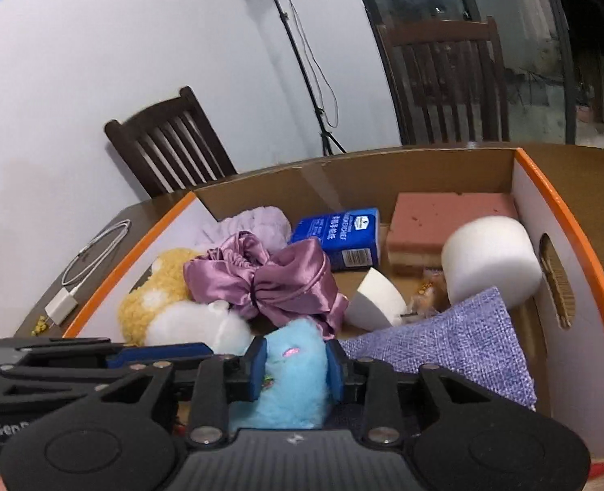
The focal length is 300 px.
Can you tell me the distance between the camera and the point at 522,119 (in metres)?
1.42

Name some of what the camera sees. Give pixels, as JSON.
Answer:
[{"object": "cardboard box", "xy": [559, 210]}]

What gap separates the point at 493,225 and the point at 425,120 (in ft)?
3.21

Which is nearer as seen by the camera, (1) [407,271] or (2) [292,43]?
(1) [407,271]

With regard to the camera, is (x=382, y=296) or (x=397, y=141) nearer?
(x=382, y=296)

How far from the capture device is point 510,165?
197mm

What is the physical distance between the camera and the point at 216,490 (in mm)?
35

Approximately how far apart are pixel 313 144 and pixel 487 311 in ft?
6.04

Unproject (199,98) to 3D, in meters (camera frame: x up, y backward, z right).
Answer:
(0.581, -1.026, -0.392)

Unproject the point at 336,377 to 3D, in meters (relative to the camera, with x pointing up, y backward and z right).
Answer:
(-0.047, -0.101, 0.013)

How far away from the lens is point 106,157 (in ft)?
2.23

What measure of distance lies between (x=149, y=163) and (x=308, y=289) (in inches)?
30.57

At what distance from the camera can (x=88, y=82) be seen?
0.59m

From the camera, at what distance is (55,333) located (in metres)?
0.34

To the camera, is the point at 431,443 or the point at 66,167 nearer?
the point at 431,443

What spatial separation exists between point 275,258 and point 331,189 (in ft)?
0.34

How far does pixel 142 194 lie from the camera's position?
2.618 feet

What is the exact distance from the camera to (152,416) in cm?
5.9
